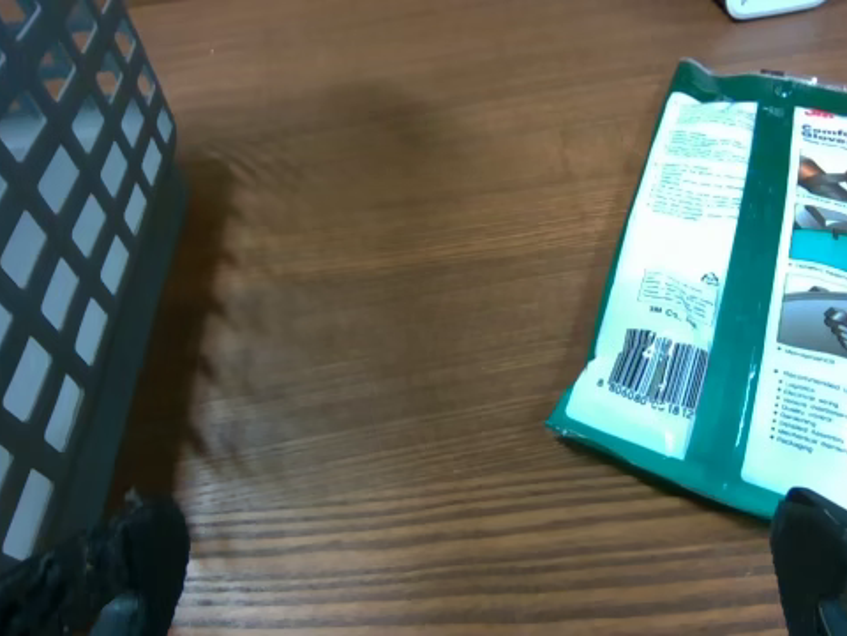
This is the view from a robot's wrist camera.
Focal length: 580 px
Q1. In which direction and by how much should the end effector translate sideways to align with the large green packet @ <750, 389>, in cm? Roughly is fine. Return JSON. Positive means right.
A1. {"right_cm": 11}

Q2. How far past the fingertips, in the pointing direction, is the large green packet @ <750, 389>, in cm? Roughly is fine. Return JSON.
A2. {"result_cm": 12}

